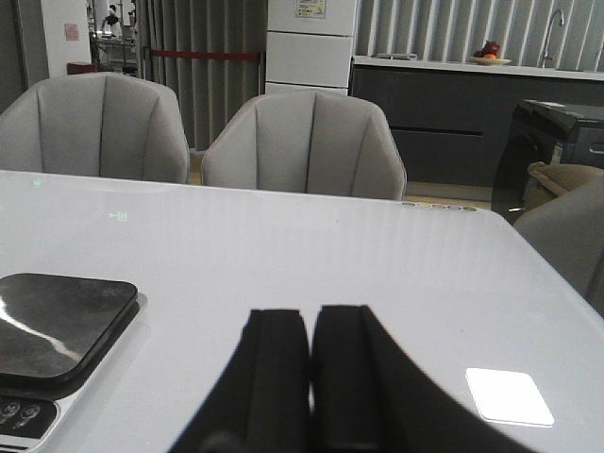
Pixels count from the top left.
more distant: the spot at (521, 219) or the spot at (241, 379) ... The spot at (521, 219).
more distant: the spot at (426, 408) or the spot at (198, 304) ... The spot at (198, 304).
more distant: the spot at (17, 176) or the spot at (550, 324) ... The spot at (17, 176).
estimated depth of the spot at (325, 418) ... 8 centimeters.
